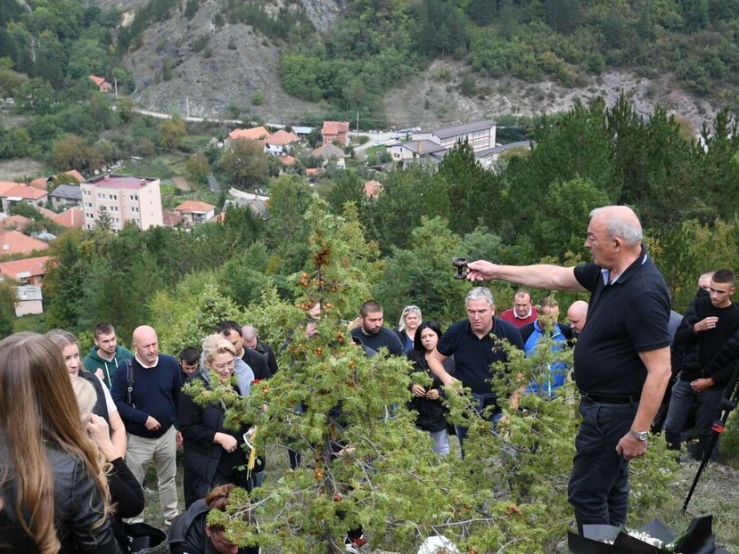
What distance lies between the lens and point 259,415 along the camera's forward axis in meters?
3.93

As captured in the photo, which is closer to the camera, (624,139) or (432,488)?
(432,488)

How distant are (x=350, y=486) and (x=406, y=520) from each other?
1.39 ft

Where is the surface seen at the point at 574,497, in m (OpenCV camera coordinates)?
(1.14, 1.23, 4.19)

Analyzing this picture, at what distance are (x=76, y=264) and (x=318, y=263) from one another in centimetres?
4649

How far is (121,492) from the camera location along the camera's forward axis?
11.0 feet

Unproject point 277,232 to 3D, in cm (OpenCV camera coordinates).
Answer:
(-526, -253, 4220)

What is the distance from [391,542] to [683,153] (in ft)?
76.1

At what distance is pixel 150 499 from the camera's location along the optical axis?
7.12m

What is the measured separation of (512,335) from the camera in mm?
6399

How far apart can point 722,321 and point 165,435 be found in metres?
4.92

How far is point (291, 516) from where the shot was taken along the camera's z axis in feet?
12.1

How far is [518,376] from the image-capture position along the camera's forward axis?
205 inches

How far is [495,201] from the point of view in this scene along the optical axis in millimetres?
27098

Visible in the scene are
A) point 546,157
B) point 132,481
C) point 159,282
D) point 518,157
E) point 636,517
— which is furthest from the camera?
point 159,282

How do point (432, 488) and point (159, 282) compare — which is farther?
point (159, 282)

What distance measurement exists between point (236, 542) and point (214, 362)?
2174 mm

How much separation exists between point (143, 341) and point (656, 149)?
891 inches

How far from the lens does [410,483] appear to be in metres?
3.71

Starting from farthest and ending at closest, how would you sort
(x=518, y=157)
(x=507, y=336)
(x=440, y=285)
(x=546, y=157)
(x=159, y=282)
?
(x=159, y=282)
(x=518, y=157)
(x=546, y=157)
(x=440, y=285)
(x=507, y=336)

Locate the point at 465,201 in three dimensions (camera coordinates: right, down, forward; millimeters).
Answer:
(3697, -2901, 28658)

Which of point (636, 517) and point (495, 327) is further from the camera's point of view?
point (495, 327)

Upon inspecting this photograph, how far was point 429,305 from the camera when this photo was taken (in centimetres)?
2057
